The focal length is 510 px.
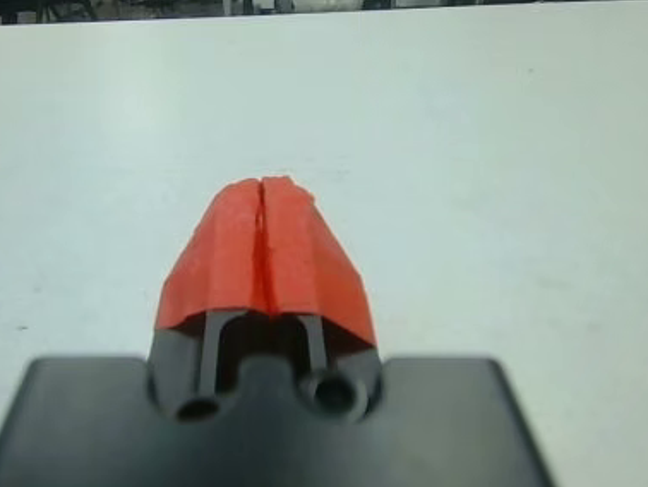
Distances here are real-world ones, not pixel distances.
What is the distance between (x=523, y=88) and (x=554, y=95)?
22mm

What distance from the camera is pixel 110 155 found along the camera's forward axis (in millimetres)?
303

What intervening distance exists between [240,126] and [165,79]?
13.2cm

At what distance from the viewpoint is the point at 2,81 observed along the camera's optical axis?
42.8cm

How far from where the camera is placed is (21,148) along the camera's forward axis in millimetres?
311

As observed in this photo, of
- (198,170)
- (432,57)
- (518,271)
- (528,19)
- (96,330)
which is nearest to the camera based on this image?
(96,330)

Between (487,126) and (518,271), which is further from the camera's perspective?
(487,126)

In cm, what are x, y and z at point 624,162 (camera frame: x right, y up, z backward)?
(16.2, 4.5, -30.1)

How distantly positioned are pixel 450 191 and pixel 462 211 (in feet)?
0.07

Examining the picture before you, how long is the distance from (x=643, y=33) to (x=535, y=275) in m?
0.43

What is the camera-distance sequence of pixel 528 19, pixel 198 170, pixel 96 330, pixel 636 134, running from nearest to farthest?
pixel 96 330, pixel 198 170, pixel 636 134, pixel 528 19

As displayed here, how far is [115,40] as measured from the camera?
54.4 centimetres

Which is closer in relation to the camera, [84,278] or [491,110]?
[84,278]

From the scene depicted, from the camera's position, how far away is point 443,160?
0.30m

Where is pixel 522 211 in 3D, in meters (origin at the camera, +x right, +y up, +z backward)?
(0.092, 0.015, -0.256)

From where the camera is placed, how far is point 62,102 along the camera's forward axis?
383 millimetres

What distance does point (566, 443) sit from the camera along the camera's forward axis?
15.3cm

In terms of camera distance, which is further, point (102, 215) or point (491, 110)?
point (491, 110)

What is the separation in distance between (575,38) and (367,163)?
13.12 inches

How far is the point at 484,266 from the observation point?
0.721ft

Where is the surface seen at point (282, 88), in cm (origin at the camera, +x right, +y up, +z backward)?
(-3.4, 12.4, -40.5)

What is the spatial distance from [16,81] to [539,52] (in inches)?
18.37

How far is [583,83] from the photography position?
1.334ft
